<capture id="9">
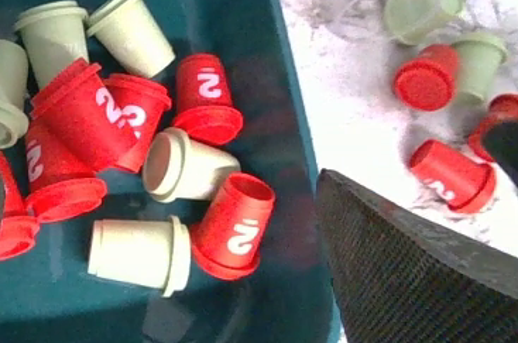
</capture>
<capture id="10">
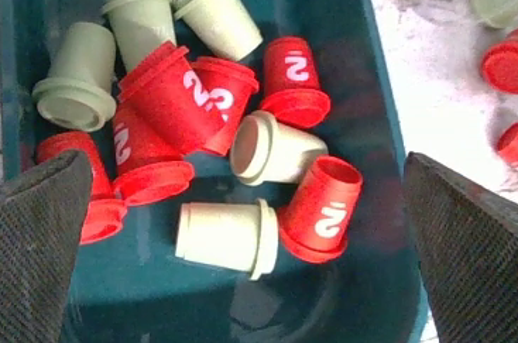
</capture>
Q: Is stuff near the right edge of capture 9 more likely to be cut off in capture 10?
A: yes
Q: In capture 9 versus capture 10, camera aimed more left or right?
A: right
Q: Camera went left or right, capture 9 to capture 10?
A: left
